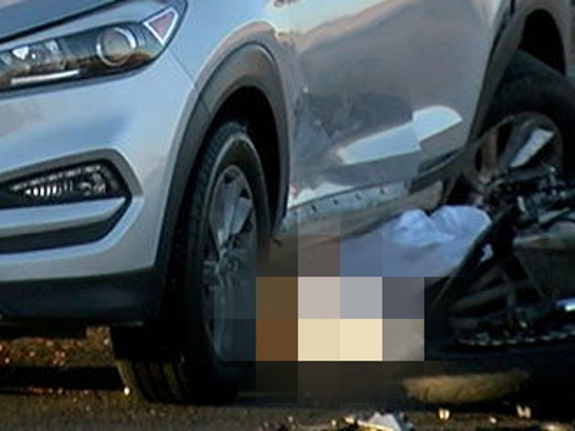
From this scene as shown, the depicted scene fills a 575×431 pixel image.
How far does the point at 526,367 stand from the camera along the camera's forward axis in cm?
1468

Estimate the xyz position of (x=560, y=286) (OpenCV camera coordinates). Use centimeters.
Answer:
(66, 17, 1538)

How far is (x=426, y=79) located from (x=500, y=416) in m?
2.94

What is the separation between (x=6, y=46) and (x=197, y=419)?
1.18 metres

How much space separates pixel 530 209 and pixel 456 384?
129cm

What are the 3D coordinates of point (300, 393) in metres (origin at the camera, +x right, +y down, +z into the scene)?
(0.03, 0.42, 15.21)

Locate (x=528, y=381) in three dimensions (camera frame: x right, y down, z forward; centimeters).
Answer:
(55, 38, 1464)

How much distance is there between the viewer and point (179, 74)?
14.3 m

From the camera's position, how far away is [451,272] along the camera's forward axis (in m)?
15.7

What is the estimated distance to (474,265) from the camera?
51.1 feet

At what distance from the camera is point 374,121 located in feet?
55.5

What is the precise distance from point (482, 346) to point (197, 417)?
0.83 m

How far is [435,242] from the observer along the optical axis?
52.9 feet

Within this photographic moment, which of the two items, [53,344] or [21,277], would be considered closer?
[21,277]

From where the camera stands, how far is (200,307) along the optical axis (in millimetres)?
14465

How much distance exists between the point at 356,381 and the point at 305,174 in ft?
2.88

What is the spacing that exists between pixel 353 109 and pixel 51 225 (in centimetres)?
284

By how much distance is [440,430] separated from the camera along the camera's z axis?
14518 mm

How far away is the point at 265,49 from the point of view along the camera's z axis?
1525cm
